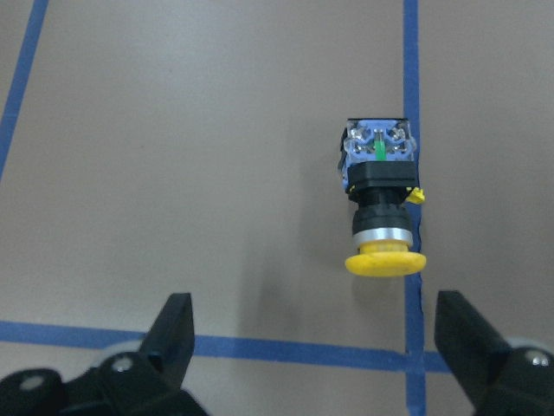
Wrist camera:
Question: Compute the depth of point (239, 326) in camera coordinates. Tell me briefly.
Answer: Along the camera's viewing axis, point (239, 326) is 21 cm out.

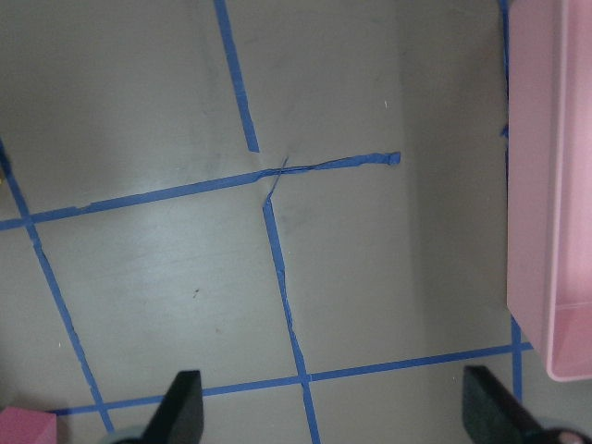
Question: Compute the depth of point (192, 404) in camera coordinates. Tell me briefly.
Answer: Along the camera's viewing axis, point (192, 404) is 13 cm out.

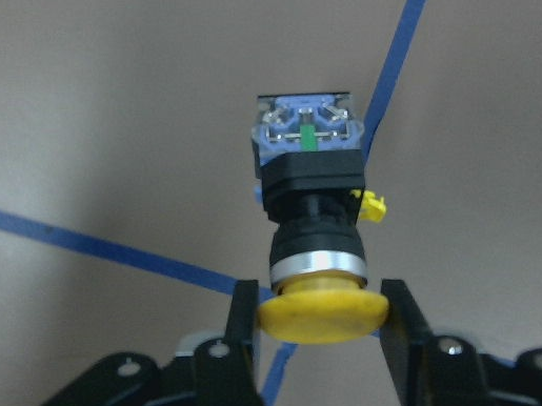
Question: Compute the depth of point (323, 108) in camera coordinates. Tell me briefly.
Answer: Along the camera's viewing axis, point (323, 108) is 18 cm out.

